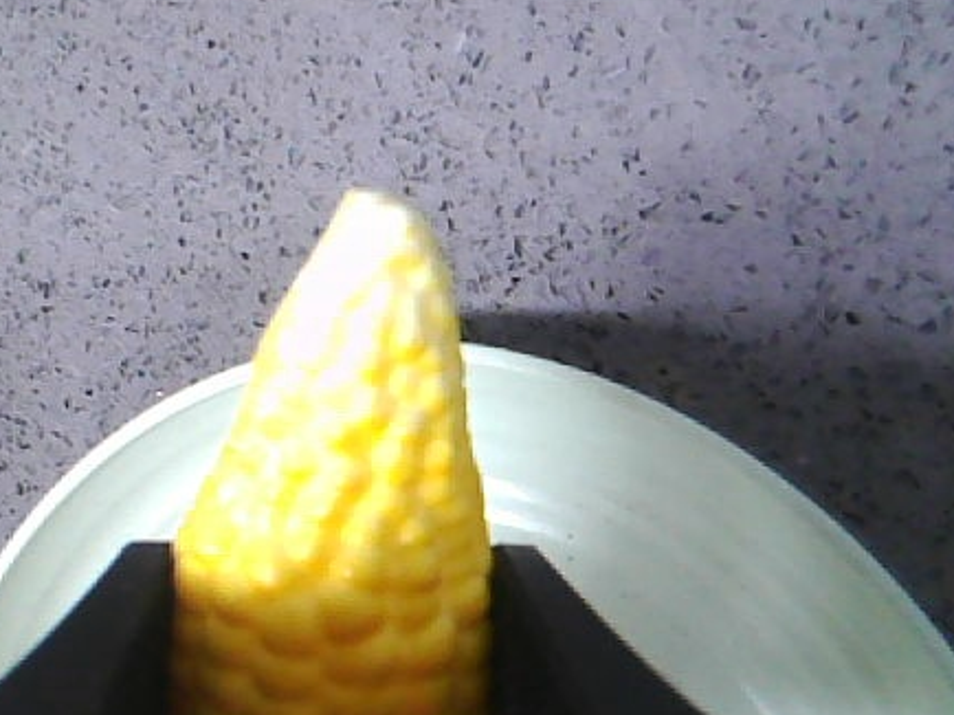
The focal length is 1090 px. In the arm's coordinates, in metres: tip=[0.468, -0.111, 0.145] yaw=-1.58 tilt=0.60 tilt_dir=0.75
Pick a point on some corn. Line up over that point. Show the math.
Corn: pixel (328, 663)
Going straight down, the gripper lands at: (337, 627)
Offset right in the picture ≈ 0.007 m
Offset up in the picture ≈ 0.000 m
Picture right, in the arm's axes = (cos(yaw), sin(yaw)) = (cos(-1.58), sin(-1.58)) = (-0.009, -1.000)
Picture up, in the arm's axes = (-sin(yaw), cos(yaw)) = (1.000, -0.009)
Move = offset right × picture right + offset up × picture up = 0.007 × (-0.009, -1.000) + 0.000 × (1.000, -0.009) = (0.000, -0.007) m
New position = tip + move = (0.468, -0.111) + (0.000, -0.007) = (0.468, -0.118) m
Distance to move = √(0.000² + (-0.007)²) = 0.007 m
Lined up before moving (within 0.02 m)? 0.007 < 0.02, so yes
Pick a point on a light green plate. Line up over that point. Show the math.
Light green plate: pixel (715, 568)
Going straight down, the gripper lands at: (337, 627)
Offset right in the picture ≈ 0.034 m
Offset up in the picture ≈ 0.001 m
Picture right, in the arm's axes = (cos(yaw), sin(yaw)) = (cos(-1.58), sin(-1.58)) = (-0.009, -1.000)
Picture up, in the arm's axes = (-sin(yaw), cos(yaw)) = (1.000, -0.009)
Move = offset right × picture right + offset up × picture up = 0.034 × (-0.009, -1.000) + 0.001 × (1.000, -0.009) = (0.001, -0.034) m
New position = tip + move = (0.468, -0.111) + (0.001, -0.034) = (0.469, -0.145) m
Distance to move = √(0.001² + (-0.034)²) = 0.034 m
Lined up before moving (within 0.02 m)? 0.034 ≥ 0.02, so no
